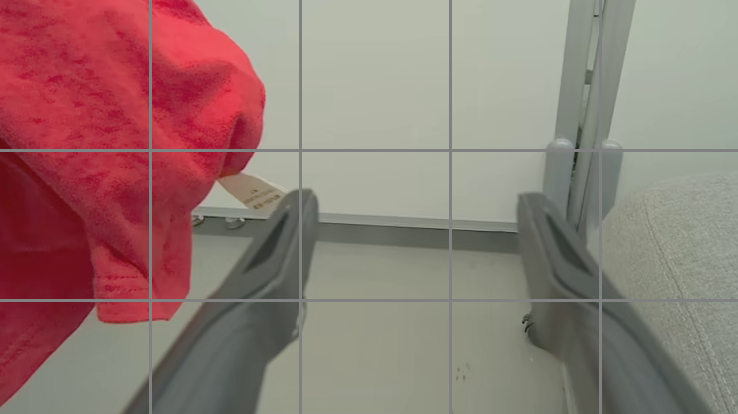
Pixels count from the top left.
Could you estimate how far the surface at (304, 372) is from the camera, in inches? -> approximately 28.2 inches
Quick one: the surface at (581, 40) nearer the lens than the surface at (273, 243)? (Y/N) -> N
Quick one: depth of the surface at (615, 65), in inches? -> approximately 25.7 inches
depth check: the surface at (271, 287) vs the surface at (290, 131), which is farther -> the surface at (290, 131)
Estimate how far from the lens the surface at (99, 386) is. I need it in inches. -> approximately 28.8 inches
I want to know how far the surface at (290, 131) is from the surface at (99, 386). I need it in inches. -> approximately 17.8 inches
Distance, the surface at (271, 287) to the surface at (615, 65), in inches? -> approximately 27.5 inches
